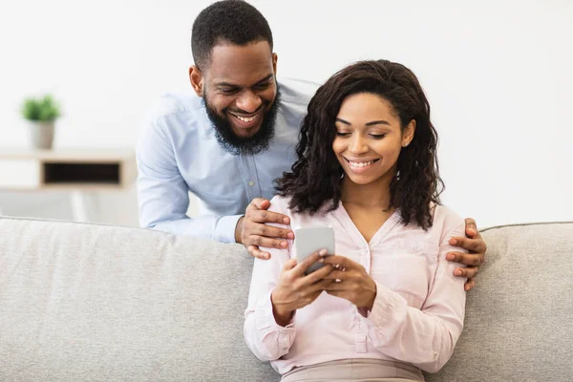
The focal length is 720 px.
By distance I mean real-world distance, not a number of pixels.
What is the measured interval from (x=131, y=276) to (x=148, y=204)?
0.47m

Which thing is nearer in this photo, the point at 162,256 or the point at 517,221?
the point at 162,256

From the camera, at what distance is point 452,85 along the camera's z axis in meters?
3.46

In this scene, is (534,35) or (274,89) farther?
(534,35)

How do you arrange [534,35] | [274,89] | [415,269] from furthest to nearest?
1. [534,35]
2. [274,89]
3. [415,269]

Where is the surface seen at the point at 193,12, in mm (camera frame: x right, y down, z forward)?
(-465, -890, 3623)

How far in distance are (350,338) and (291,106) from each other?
88 centimetres

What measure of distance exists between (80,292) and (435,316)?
0.84 m

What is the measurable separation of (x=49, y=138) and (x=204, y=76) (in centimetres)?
195

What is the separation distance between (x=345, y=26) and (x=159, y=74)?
999 mm

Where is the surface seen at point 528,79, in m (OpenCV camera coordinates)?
(1.15, -0.53, 3.43)

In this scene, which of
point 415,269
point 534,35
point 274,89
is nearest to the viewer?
point 415,269

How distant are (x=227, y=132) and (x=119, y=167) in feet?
5.85

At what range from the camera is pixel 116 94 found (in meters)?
3.83

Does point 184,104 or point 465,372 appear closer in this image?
point 465,372

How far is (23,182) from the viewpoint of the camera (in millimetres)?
3729

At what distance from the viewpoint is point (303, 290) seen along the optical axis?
1406 millimetres

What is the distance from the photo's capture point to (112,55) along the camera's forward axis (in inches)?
150

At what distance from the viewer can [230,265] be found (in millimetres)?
1772

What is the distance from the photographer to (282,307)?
146 cm

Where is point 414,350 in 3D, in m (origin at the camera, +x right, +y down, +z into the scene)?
(0.27, 0.33, 1.50)

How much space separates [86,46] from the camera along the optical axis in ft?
12.5

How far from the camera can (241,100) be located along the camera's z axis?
196 cm
